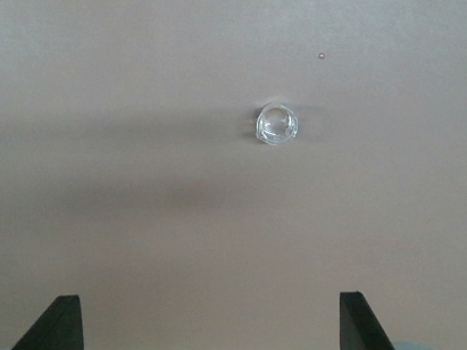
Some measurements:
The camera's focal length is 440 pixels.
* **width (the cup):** 57 millimeters.
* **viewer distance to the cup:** 598 millimeters.
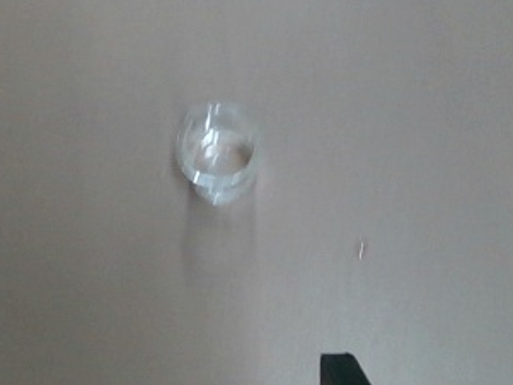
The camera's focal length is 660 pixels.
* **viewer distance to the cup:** 453 millimeters.
